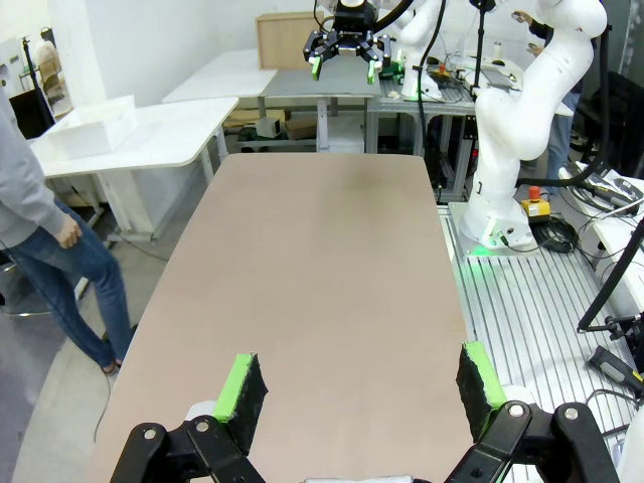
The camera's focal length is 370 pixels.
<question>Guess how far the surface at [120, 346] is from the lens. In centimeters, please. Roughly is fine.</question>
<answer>about 138 cm</answer>
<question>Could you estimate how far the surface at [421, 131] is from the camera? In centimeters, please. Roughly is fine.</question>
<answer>about 192 cm</answer>
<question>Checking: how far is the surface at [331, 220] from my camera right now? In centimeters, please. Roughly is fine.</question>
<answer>about 84 cm</answer>
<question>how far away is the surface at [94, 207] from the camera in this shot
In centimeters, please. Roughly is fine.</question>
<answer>about 242 cm</answer>
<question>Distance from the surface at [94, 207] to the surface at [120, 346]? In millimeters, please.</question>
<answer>about 1551 mm</answer>
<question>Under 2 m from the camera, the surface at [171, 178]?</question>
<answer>no</answer>
